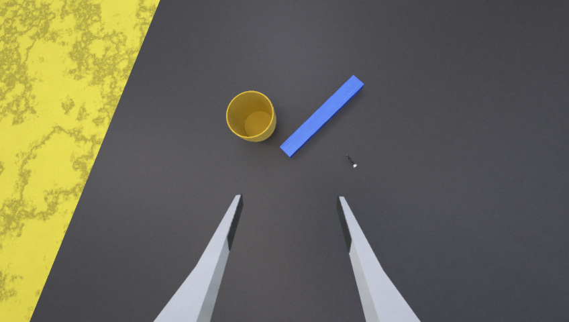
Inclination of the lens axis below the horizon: 79°
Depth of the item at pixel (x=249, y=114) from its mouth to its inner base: 4.4 cm
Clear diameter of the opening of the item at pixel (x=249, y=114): 5.1 cm
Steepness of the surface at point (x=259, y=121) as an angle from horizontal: 0°
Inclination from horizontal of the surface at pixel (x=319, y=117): 0°
